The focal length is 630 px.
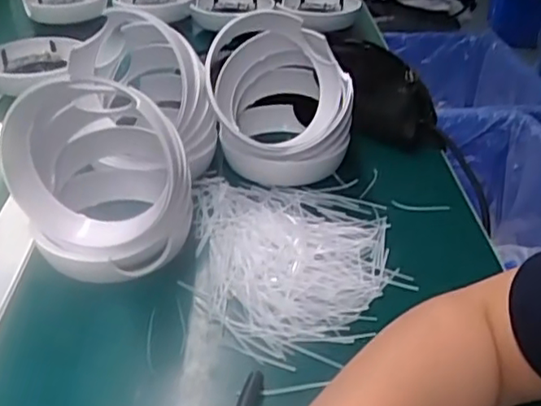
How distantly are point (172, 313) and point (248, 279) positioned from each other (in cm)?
5.8

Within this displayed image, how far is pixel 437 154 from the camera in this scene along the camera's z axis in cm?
59.1

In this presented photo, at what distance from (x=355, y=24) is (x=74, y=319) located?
0.622m

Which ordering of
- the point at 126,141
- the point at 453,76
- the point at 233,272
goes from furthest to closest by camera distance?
the point at 453,76
the point at 126,141
the point at 233,272

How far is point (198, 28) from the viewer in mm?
858

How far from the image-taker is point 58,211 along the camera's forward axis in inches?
17.31

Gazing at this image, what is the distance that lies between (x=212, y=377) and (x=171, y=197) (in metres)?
0.123

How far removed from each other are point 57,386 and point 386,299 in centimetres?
22.0

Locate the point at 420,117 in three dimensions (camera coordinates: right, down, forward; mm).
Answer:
(149, -85, 627)

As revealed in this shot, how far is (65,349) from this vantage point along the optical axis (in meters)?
0.392

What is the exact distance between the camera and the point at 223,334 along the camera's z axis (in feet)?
1.318

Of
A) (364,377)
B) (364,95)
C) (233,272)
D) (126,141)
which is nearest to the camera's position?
(364,377)

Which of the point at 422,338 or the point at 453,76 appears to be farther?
the point at 453,76

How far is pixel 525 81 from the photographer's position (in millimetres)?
1176

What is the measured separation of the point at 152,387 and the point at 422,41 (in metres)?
1.142

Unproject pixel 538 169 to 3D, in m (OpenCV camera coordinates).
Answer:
(0.408, -0.051, 0.966)

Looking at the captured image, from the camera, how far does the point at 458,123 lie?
1.015 m

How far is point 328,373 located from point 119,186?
0.243 metres

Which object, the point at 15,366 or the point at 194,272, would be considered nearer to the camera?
the point at 15,366

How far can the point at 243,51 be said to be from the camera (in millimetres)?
563

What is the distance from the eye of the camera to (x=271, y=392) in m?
0.365

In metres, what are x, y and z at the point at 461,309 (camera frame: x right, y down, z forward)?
(0.099, 0.055, 0.328)

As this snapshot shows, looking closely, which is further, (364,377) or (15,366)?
(15,366)
